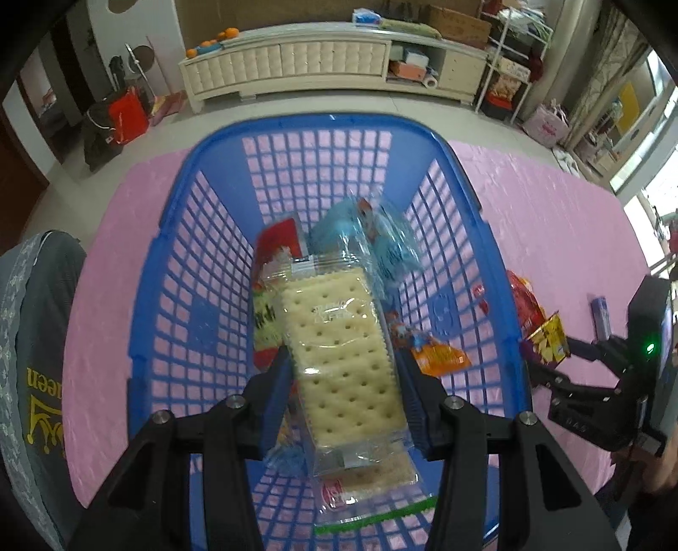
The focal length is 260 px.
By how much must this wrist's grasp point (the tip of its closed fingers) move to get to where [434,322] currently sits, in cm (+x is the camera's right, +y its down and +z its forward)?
(6.2, -0.9, 3.5)

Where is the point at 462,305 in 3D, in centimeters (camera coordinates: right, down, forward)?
(6.7, 1.2, 13.5)

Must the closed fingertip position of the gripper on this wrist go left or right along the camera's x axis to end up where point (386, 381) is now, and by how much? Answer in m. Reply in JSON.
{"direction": "right", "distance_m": 0.019}

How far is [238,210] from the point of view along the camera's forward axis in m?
0.196

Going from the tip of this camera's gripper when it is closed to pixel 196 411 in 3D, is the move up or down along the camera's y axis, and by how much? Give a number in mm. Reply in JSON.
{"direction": "down", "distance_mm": 41}

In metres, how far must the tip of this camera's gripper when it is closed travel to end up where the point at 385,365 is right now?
0.029

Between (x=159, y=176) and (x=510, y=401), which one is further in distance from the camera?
(x=159, y=176)

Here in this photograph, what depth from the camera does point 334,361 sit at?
0.108 m

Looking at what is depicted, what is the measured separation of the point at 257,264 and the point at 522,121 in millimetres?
1914

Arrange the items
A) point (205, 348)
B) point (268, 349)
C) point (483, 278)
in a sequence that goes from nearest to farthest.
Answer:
1. point (483, 278)
2. point (205, 348)
3. point (268, 349)

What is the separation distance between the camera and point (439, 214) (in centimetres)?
15.8

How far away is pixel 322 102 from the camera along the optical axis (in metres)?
1.103

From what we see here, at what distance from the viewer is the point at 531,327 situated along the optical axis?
0.702ft

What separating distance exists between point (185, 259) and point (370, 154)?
147 millimetres

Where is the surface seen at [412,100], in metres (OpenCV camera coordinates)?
(0.390, -1.030, 1.158)

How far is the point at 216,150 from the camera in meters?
0.149

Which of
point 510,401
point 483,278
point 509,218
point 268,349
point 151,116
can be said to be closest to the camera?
point 510,401

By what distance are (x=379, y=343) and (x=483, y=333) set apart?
54 millimetres

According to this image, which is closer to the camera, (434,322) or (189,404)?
(189,404)

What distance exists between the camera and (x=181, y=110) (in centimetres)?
114.0

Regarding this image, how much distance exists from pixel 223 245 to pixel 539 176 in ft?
1.638

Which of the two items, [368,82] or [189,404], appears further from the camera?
[368,82]

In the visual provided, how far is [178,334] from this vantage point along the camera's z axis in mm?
121

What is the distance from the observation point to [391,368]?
108 mm

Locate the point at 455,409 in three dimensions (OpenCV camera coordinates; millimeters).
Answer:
(36, 40, 71)

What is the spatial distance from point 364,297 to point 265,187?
0.137 m

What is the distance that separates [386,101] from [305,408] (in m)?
1.482
